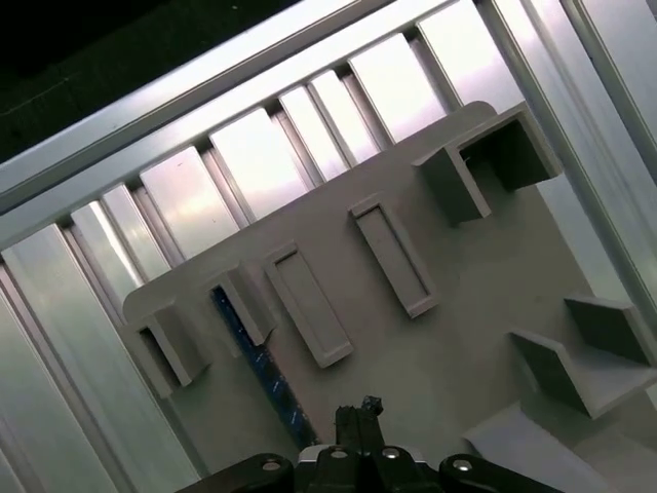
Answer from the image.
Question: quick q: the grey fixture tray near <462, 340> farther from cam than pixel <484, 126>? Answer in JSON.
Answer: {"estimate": true}

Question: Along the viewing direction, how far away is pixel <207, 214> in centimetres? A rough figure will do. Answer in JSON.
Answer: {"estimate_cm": 20}

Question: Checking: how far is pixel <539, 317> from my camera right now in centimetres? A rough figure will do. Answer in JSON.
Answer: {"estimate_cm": 20}

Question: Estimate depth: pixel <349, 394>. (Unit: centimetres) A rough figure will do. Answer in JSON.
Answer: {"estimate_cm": 20}

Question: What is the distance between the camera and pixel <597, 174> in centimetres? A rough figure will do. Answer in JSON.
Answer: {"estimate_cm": 21}

